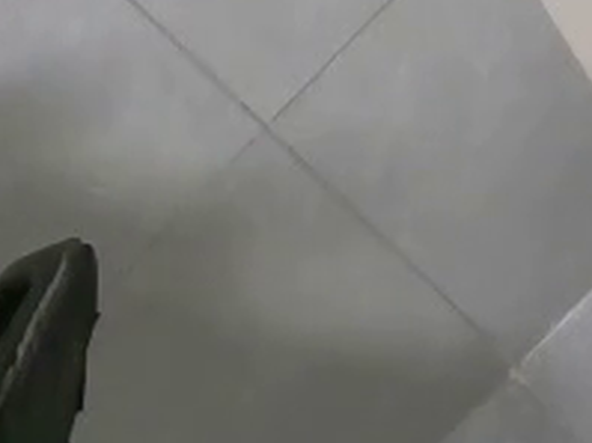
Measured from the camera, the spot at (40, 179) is 63 centimetres away.
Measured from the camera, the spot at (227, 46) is 62 centimetres away.
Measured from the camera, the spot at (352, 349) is 81 centimetres away.
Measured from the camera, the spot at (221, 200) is 68 centimetres away.
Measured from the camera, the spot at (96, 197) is 65 centimetres away.
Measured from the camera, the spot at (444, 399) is 88 centimetres away.
